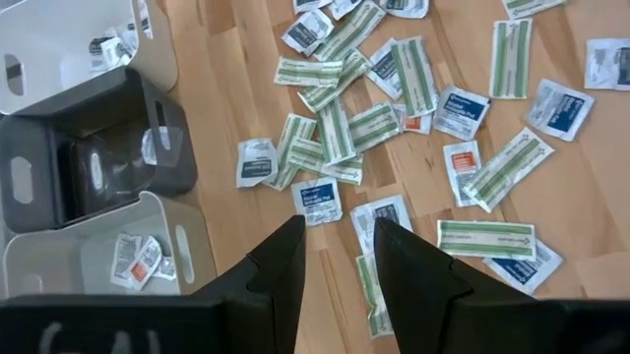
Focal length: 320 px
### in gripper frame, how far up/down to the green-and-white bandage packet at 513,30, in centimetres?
In the tool frame, the vertical correction needed to align with the green-and-white bandage packet at 513,30 is 8.9 cm up.

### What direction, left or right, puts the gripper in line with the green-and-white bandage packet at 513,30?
I'm going with right.

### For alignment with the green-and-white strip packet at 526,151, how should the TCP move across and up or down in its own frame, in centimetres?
The sideways and vertical offset from the gripper's axis to the green-and-white strip packet at 526,151 is 19.4 cm right and 2.4 cm down.

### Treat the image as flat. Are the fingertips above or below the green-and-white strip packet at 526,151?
In the image, the fingertips are below the green-and-white strip packet at 526,151.

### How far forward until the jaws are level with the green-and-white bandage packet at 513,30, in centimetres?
Roughly 26.6 cm.

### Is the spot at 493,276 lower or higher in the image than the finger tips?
The spot at 493,276 is lower in the image.

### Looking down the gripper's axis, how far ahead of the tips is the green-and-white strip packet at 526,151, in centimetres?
20.4 cm ahead.

